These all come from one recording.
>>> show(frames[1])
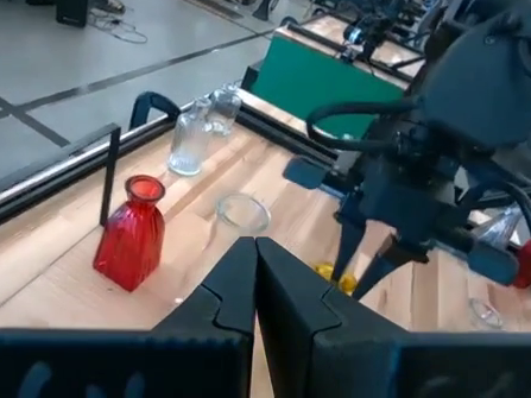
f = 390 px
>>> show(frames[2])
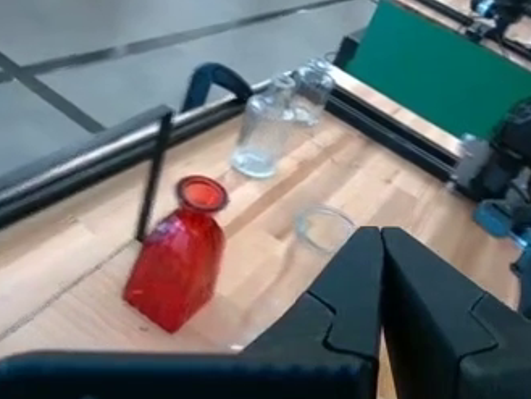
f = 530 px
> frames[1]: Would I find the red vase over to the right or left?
left
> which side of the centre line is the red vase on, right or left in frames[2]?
left
